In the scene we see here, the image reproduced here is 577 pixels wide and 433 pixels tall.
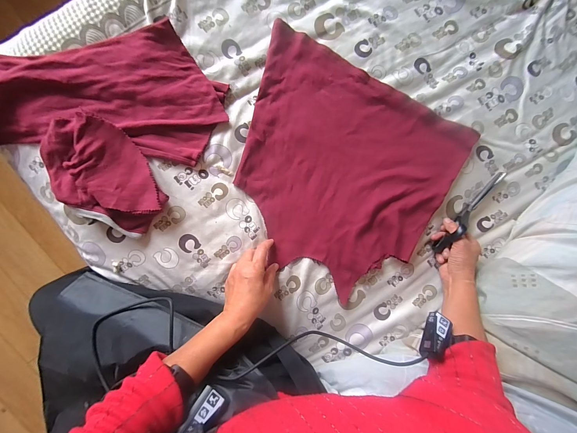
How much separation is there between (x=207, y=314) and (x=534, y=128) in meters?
0.785

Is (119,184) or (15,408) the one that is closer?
(119,184)

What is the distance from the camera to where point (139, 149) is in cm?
47.2

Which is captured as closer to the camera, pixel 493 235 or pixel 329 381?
pixel 329 381

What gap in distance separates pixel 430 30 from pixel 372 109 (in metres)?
0.218

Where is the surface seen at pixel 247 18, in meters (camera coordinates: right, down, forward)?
(-0.077, -0.375, 0.506)

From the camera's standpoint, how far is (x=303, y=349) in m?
0.548

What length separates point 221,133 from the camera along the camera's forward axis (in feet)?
1.656

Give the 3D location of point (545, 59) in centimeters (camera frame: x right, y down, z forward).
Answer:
(57.5, -35.1, 59.9)

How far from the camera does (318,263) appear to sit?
1.733 ft

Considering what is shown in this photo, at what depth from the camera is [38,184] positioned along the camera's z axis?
492mm

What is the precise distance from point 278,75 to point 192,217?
12.53 inches

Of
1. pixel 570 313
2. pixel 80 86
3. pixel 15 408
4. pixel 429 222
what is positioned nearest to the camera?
pixel 570 313

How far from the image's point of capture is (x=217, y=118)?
50.3 cm

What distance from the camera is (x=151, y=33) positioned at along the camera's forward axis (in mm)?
461

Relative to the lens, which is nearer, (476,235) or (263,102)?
(263,102)

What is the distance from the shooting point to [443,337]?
0.411 m

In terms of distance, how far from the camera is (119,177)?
0.458 metres

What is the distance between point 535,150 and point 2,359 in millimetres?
1818

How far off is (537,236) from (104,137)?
786 millimetres

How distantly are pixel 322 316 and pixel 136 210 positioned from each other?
401mm

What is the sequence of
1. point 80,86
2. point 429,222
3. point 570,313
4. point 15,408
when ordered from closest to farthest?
point 570,313
point 80,86
point 429,222
point 15,408

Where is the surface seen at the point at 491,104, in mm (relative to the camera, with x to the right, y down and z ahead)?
(441, -243, 581)
